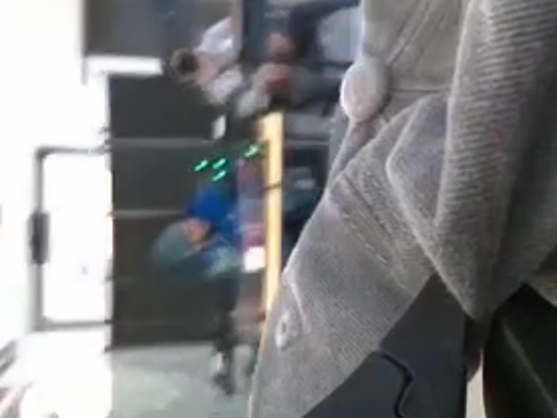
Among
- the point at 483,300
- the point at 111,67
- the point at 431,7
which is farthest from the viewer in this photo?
the point at 111,67

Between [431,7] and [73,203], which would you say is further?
[73,203]

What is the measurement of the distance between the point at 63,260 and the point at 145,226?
1.455ft

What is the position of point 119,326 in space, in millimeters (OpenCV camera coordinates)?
(-749, 573, 3439)

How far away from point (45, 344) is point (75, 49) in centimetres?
144.9

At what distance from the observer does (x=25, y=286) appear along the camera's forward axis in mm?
3438

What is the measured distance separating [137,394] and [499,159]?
3582mm

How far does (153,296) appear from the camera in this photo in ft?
11.12

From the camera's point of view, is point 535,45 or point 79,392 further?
point 79,392

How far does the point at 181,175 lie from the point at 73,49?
2.446 feet

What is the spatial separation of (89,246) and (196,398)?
3.011 feet

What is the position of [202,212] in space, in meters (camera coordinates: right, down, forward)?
(-0.341, 0.011, 3.233)

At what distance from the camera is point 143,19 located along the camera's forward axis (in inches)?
100.06

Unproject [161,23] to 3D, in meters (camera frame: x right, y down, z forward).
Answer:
(-0.418, -0.695, 2.538)

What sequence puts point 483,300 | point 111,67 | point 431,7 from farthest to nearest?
point 111,67 > point 431,7 > point 483,300

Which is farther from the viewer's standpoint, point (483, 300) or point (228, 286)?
point (228, 286)

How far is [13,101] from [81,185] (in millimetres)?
475

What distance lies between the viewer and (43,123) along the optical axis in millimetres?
3268

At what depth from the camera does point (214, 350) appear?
346.1 cm

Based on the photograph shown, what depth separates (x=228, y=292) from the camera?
3.27 m

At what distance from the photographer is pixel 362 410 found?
2.38 inches

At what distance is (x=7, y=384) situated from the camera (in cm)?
355.2

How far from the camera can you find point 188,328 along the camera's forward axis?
342.0cm
